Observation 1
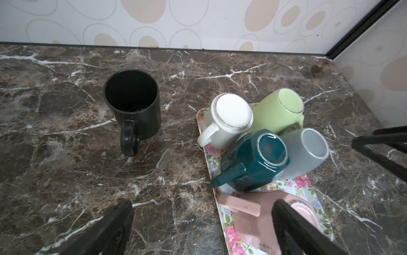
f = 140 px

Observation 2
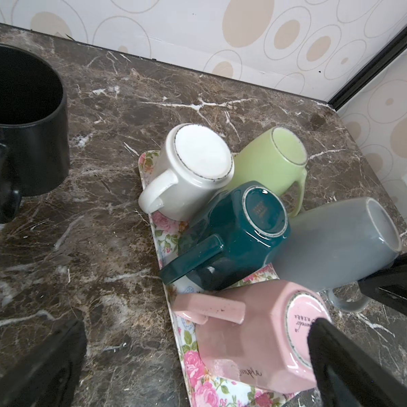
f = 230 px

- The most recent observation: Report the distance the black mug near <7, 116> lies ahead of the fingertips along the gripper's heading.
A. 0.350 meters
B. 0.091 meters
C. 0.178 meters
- C
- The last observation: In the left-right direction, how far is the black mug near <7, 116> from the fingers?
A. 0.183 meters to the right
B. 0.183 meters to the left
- B
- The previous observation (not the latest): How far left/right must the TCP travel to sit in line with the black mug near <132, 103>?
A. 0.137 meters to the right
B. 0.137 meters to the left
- B
